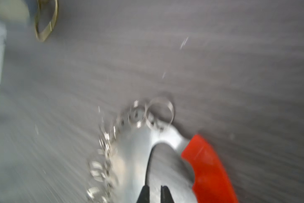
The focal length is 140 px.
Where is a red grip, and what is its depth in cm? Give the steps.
Position in the image: (213, 181)
Edges: (194, 193), (231, 182)
Apparent size = √((231 − 194)² + (193 − 182)²) = 39 px
Real size ≈ 2.5 cm
Depth = focal length × real size ÷ apparent size = 140 × 2.5 ÷ 39 = 9.0 cm
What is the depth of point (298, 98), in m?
0.080
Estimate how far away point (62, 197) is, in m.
0.195
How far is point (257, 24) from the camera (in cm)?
9.1
